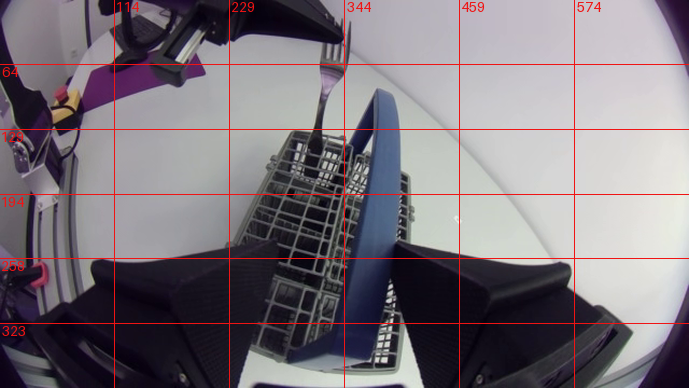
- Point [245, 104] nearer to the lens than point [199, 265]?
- No
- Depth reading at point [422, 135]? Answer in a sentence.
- Point [422, 135] sits about 60.2cm away.
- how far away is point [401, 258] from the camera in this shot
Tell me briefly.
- Maybe 9.4cm.
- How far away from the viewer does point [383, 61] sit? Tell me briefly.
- Close to 77.2cm.
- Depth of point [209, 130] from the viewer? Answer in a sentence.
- Its depth is about 39.2cm.
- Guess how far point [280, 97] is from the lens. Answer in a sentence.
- I'd estimate 51.5cm.
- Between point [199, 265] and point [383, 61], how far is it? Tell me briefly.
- ~86.4cm
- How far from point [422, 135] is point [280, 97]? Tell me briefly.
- Close to 36.6cm.
